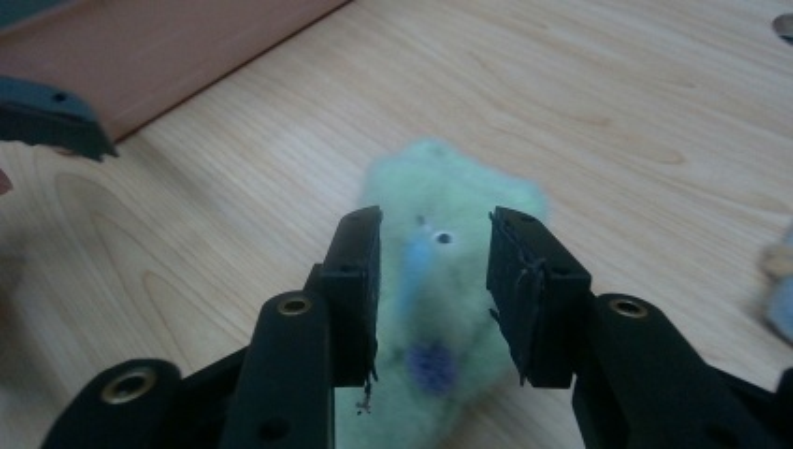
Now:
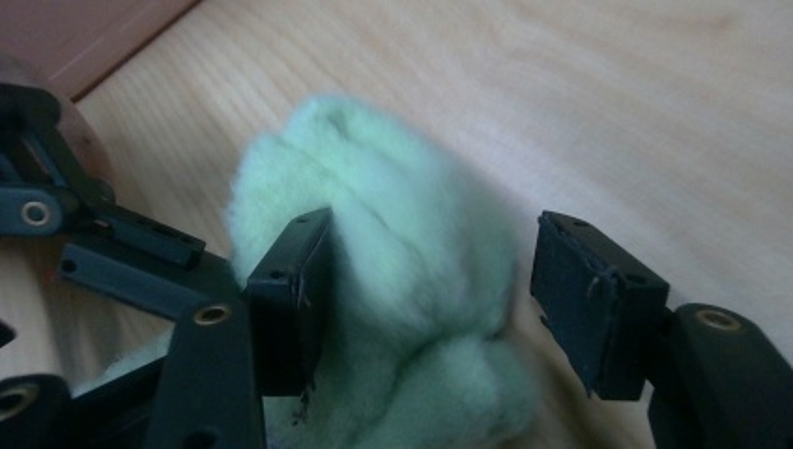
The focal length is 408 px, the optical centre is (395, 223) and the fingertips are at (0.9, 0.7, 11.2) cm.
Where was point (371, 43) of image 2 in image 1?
[396, 117]
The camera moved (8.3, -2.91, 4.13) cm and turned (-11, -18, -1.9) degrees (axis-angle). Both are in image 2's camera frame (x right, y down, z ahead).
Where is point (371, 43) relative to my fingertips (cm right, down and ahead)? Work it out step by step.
Same point in image 1: (396, 117)
Lens distortion: small
Without the rotation = (396, 117) rotated by (11, 18, 1.9) degrees = (540, 21)
Disparity in x = 540 - 371 = 169 px
Pixels from centre = 540 - 395 = 145 px
Depth = (focal length * move right - pixels from centre * move ahead) / disparity = (408 * 8.3 - 145 * 4.13) / 169 = (3386.4 - 598.85) / 169 = 2787.55 / 169 = 16.5 cm
Right of the camera = (x - centre x) * depth / focal length = (371 - 395) * 16.5 / 408 = -1.0 cm
Down from the camera = (y - centre y) * depth / focal length = (43 - 223) * 16.5 / 408 = -7.3 cm
Offset = (right, down, depth) - fingertips = (-1.0, -7.3, 16.5) - (0.9, 0.7, 11.2) = (-1.9, -8.0, 5.3) cm
Between the fingers? no
